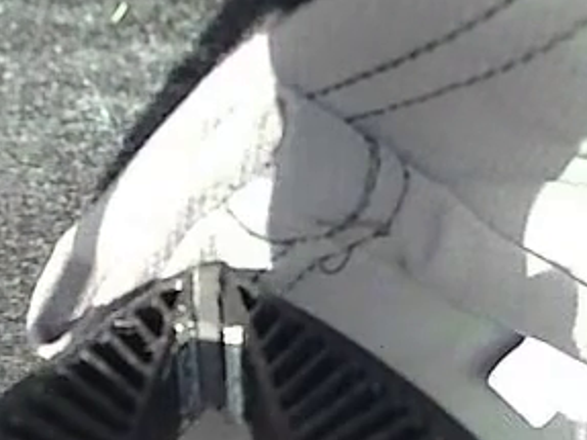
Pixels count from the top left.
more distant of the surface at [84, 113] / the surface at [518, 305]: surface at [518, 305]
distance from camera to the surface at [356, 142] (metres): 0.120
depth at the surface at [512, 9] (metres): 0.108
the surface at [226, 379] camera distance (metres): 0.122
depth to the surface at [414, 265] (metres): 0.135
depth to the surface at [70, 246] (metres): 0.128
